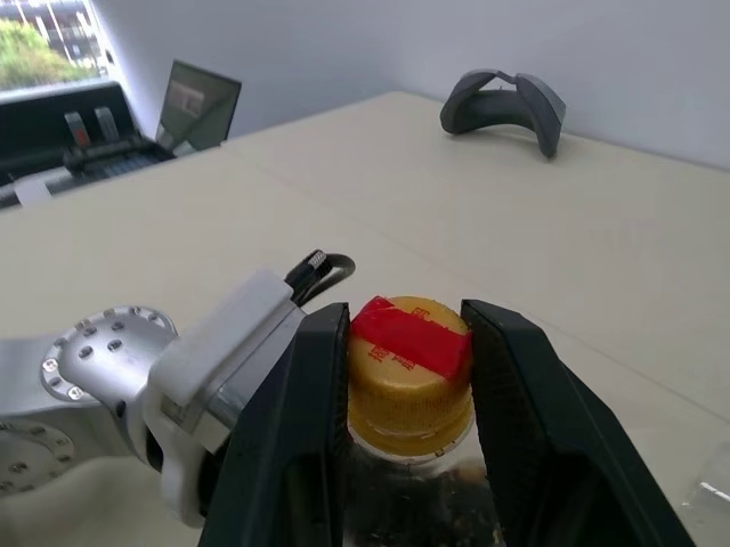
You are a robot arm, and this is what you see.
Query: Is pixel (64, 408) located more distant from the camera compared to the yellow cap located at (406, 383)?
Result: Yes
